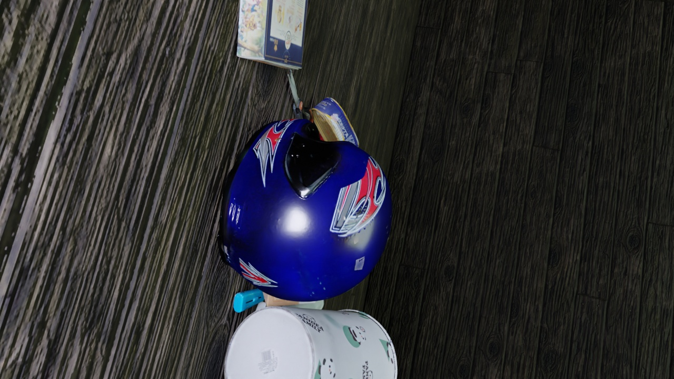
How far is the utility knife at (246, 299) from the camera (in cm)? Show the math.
Edges: (233, 306), (262, 292)
Actual span across the line of sight: about 6.1 cm
Span in pixels = sqrt((262 - 233)^2 + (306 - 292)^2) = 32 px
Focal length: about 480 px
Depth = focal length * actual span / span in pixels = 480 * 6.1 / 32 = 91.5 cm
